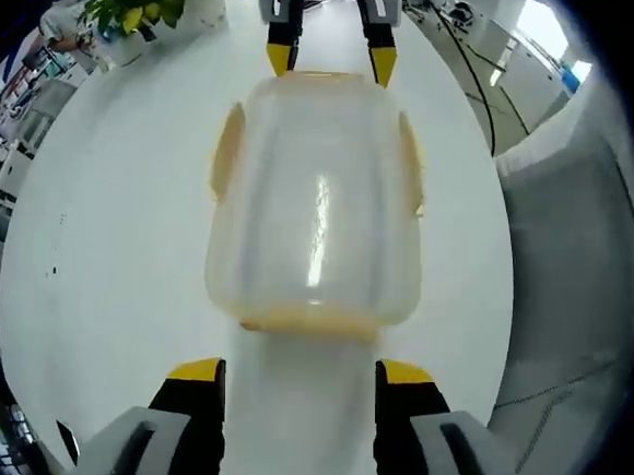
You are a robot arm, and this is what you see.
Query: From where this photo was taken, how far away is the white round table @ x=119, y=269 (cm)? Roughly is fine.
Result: About 17 centimetres
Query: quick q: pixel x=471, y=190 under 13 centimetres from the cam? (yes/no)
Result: No
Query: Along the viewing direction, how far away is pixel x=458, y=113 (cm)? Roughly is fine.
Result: About 24 centimetres
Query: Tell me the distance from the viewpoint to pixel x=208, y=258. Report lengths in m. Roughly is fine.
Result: About 0.18 metres
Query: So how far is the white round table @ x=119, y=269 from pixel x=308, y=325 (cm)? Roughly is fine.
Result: About 20 centimetres
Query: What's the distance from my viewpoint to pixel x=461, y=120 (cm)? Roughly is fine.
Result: About 23 centimetres
